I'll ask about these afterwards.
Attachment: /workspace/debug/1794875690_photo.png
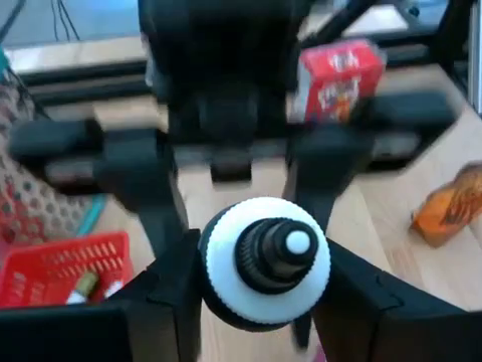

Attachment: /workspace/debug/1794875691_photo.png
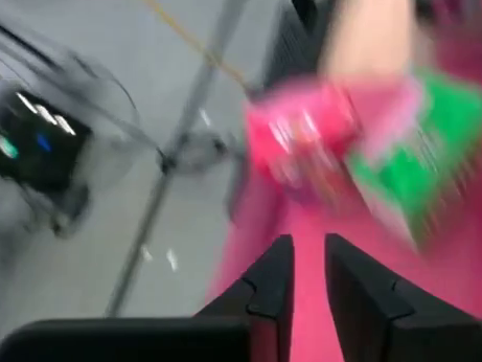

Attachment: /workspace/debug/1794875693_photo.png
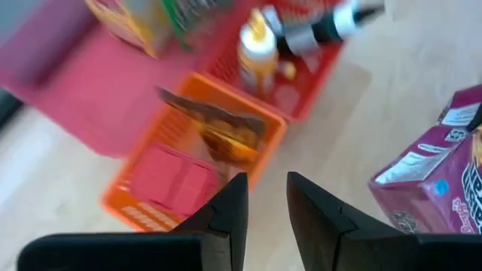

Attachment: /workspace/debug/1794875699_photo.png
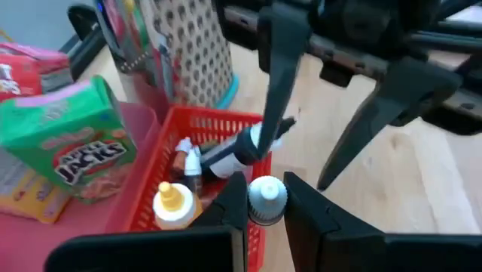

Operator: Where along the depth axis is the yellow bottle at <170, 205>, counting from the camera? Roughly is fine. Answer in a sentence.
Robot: The depth of the yellow bottle at <170, 205> is 16 centimeters.
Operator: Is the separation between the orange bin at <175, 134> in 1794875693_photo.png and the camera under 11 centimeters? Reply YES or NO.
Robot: NO
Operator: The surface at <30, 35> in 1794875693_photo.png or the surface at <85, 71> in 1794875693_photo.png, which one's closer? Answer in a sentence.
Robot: Of the surface at <85, 71> in 1794875693_photo.png and the surface at <30, 35> in 1794875693_photo.png, the camera is closer to the surface at <30, 35> in 1794875693_photo.png.
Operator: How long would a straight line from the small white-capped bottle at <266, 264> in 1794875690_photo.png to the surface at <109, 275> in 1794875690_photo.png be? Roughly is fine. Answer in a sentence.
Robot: The straight-line distance between the small white-capped bottle at <266, 264> in 1794875690_photo.png and the surface at <109, 275> in 1794875690_photo.png is 29 centimeters.
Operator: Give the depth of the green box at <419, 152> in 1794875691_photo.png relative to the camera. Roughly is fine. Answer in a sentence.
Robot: From the lens, the green box at <419, 152> in 1794875691_photo.png is about 18 centimeters away.
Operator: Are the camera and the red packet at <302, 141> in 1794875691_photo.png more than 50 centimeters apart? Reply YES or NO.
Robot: NO
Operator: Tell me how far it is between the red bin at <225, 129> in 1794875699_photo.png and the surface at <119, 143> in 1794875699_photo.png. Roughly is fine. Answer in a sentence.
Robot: The vector from the red bin at <225, 129> in 1794875699_photo.png to the surface at <119, 143> in 1794875699_photo.png has a length of 11 centimeters.
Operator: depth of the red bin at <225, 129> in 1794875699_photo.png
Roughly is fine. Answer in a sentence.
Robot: By my estimate, the red bin at <225, 129> in 1794875699_photo.png is 28 centimeters from the camera.
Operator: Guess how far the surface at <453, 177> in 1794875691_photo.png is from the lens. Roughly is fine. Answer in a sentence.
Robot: The surface at <453, 177> in 1794875691_photo.png is at a depth of 20 centimeters.
